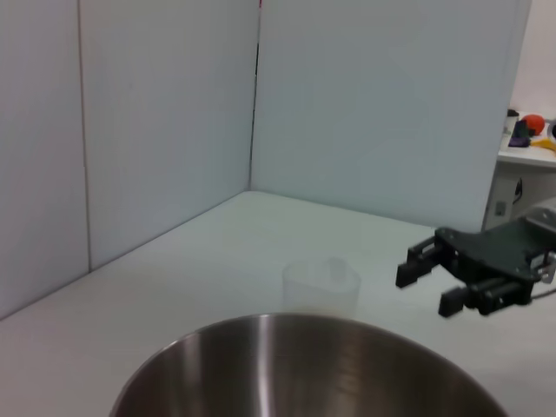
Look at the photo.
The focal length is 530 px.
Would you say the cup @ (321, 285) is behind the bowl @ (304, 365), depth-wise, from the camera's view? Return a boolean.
True
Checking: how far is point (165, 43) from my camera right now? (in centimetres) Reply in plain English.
Estimated at 65.9 cm.
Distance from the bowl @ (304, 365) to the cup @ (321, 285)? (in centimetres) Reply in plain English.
That's roughly 24.5 cm.
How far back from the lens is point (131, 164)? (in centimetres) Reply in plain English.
Looks like 64.5 cm.
